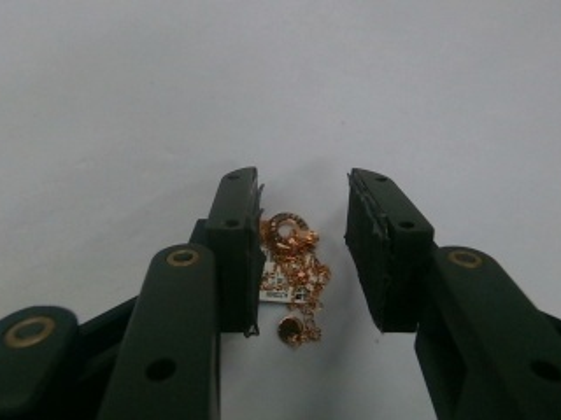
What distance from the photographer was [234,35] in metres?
0.129

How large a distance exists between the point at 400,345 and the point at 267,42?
0.348 feet

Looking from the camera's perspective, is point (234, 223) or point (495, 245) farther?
point (495, 245)

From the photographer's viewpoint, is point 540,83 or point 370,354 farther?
point 540,83

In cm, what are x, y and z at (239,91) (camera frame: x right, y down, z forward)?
(-1.3, -3.8, 12.3)

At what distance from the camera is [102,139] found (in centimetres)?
11.1

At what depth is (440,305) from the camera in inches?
2.53

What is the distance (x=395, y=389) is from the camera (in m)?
0.104

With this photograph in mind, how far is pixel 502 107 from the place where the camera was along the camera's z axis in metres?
0.139

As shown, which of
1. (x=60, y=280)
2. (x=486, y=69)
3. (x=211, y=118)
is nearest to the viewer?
(x=60, y=280)

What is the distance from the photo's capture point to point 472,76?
5.54 inches

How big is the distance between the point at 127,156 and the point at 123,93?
2.1cm

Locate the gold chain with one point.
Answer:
[295,270]

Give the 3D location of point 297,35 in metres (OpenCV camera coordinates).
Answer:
(0.006, -0.061, 0.133)

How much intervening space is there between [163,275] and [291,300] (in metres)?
0.050

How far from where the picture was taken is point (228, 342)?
0.100 meters

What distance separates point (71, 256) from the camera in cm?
10.1

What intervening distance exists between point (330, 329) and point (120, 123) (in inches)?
3.39

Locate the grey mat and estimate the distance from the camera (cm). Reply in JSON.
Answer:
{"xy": [83, 105], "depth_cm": 11.3}
